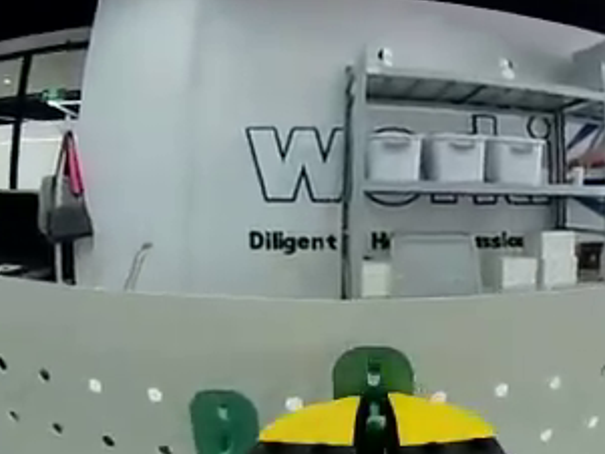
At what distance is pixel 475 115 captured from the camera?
2.53 meters

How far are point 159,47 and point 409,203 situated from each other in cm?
179.8

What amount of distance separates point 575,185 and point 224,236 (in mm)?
2093

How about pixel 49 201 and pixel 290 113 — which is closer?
pixel 49 201

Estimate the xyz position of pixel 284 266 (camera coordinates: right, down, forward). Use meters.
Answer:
(-0.112, 0.237, 2.578)

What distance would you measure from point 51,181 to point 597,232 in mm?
3530

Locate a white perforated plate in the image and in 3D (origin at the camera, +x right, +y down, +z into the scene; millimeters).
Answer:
(55, 410), at (-107, 78, 145)

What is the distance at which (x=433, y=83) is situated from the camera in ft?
6.77

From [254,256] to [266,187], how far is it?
41.8 cm

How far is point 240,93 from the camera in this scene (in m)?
2.52

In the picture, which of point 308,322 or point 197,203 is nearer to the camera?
point 308,322

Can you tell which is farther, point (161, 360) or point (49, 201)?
point (49, 201)

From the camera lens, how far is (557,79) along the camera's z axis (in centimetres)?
252.0

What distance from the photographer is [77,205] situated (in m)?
2.22

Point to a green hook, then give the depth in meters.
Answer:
(372, 372), 0.122 meters

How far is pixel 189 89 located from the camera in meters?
2.33

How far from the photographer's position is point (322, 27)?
8.238 ft

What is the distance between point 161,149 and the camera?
90.66 inches

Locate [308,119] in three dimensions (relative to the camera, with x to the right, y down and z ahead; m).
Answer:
(0.029, -0.651, 2.534)
